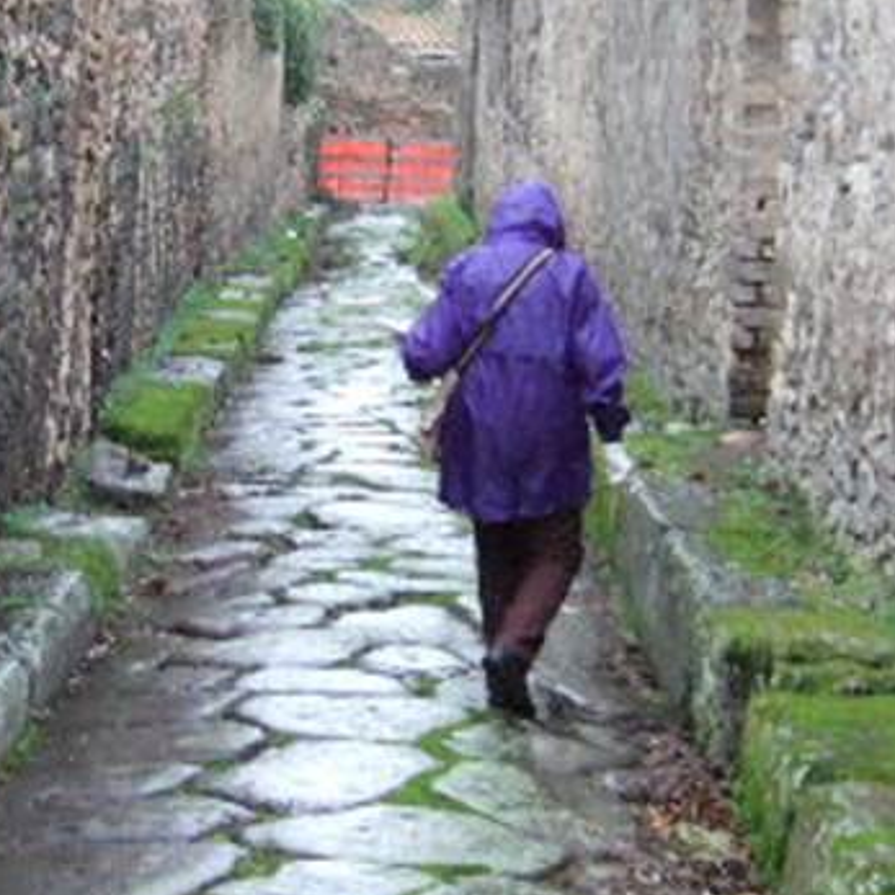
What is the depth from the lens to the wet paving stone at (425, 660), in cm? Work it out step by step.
Opposite edges: (356, 658), (478, 668)
Physical size across the view ≈ 36.3 cm
Apparent size = sqrt((478 - 356)^2 + (668 - 658)^2) = 122 px
Focal length ≈ 2470 px
Distance = focal length * physical size / apparent size = 2470 * 36.3 / 122 = 734.9 cm
